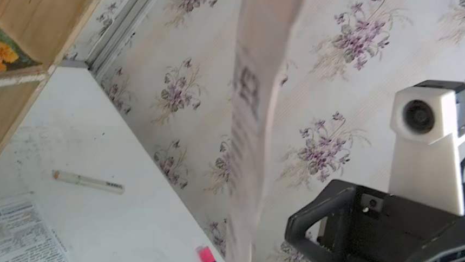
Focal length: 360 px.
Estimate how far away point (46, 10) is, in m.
0.381
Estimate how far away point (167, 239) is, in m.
0.694
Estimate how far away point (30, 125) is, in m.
0.633
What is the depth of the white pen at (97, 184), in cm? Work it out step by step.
Physical size ~ 12.6 cm
Edge pixels: (52, 174), (124, 190)
Apparent size = sqrt((124 - 52)**2 + (190 - 174)**2) = 74 px
Depth = focal length * physical size / apparent size = 360 * 12.6 / 74 = 61.3 cm
